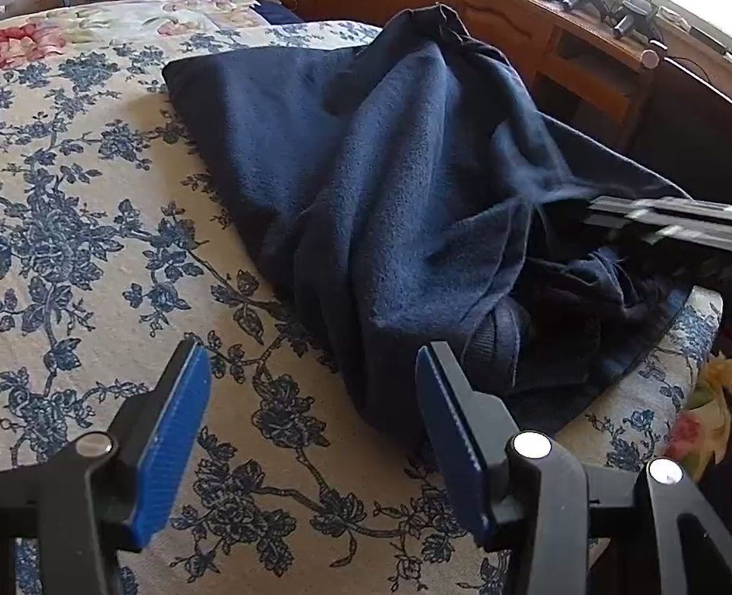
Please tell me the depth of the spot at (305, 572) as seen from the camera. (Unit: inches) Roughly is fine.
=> 5in
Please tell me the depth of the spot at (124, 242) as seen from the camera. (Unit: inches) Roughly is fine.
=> 8in
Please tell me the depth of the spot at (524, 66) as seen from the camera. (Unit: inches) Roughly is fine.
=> 48in
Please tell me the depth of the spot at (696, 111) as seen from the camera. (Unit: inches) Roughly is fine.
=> 22in
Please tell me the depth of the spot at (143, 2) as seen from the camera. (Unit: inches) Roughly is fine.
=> 43in
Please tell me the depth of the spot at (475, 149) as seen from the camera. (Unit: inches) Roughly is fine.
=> 10in
